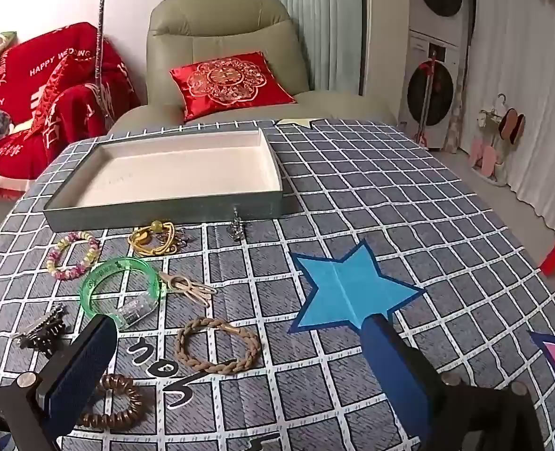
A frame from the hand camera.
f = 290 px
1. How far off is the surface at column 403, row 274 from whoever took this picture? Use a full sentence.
The estimated depth of the surface at column 403, row 274 from the camera is 26 centimetres.
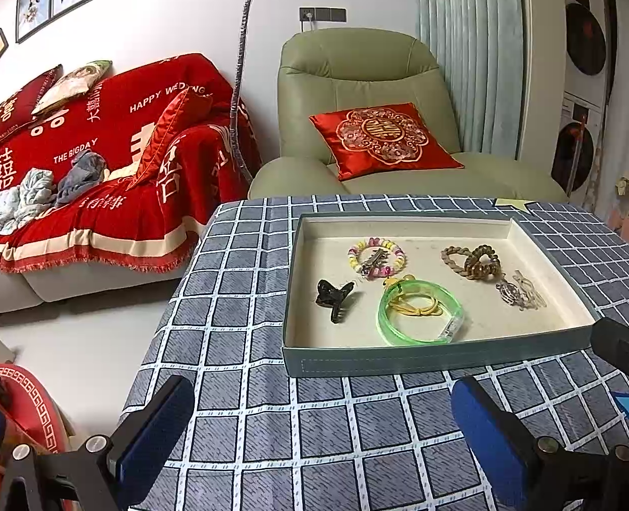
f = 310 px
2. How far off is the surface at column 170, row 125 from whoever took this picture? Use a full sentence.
The estimated depth of the surface at column 170, row 125 from the camera is 88 centimetres.
